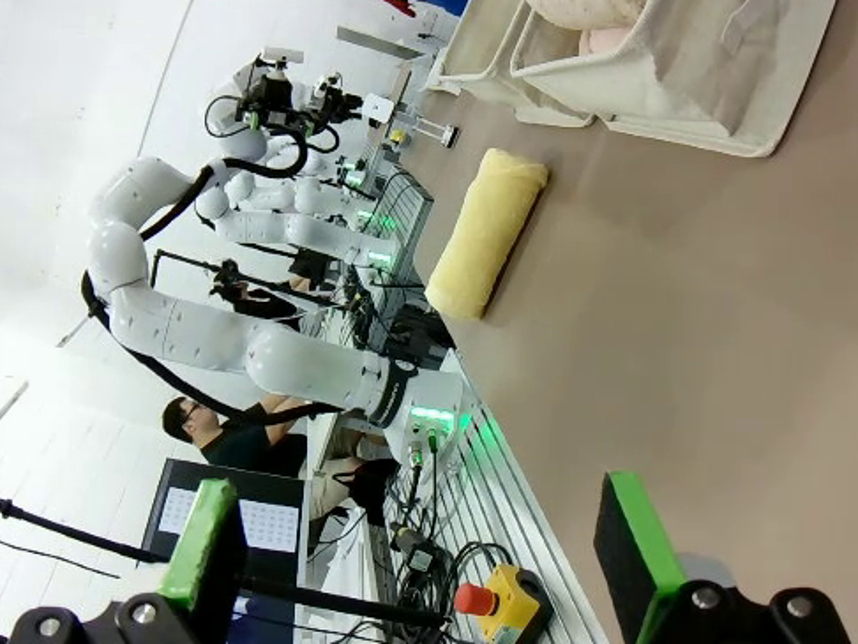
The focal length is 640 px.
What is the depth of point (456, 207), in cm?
107.4
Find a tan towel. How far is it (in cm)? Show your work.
Location: (505, 187)
Edge pixels: (445, 312), (520, 158)
Span in the image = sqrt((520 - 445)^2 + (312 - 158)^2) = 171 px
Actual span: about 20.7 cm
Depth = focal length * actual span / span in the image = 640 * 20.7 / 171 = 77.5 cm
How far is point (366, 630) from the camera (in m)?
1.175
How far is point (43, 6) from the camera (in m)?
3.653
